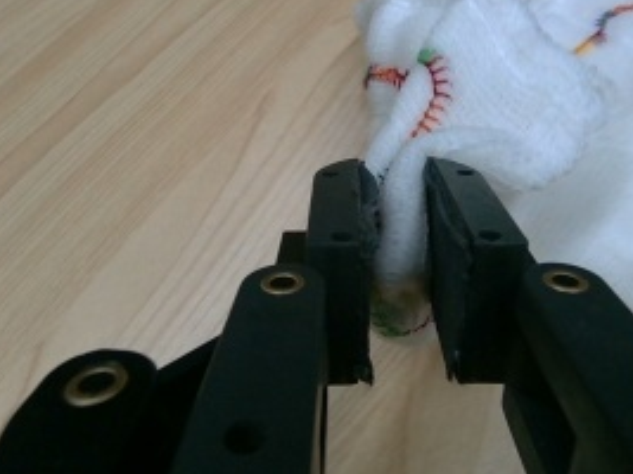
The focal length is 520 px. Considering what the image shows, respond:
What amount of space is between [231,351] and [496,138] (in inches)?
3.47

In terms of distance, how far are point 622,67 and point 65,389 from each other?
0.176 metres

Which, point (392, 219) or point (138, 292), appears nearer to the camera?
point (392, 219)

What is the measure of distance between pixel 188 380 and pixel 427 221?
0.063 meters

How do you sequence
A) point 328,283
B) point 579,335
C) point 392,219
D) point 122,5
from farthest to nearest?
point 122,5 > point 392,219 > point 328,283 > point 579,335

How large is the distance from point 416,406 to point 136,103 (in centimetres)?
15.3

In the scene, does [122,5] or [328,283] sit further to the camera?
[122,5]

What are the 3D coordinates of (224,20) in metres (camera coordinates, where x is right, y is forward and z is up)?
(-0.039, 0.219, 0.092)

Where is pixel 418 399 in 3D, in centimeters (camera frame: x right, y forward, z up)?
(2.8, 13.9, -4.4)

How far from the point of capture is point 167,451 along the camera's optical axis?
0.217ft

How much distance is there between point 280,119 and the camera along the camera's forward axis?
0.622 feet

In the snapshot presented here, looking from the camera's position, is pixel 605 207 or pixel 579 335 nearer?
pixel 579 335

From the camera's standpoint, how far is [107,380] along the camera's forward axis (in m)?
0.066

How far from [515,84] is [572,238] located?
0.044 meters

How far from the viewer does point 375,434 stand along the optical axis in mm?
137

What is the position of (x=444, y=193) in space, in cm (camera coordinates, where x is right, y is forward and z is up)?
(2.5, 9.9, 0.9)

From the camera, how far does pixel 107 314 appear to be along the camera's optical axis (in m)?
0.165

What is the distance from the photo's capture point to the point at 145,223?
178 mm

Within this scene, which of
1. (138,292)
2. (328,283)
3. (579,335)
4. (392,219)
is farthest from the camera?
(138,292)

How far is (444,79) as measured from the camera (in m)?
0.132

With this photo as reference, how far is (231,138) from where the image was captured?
7.45 inches

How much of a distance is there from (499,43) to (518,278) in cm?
8.4

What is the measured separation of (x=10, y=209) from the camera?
18.9 cm
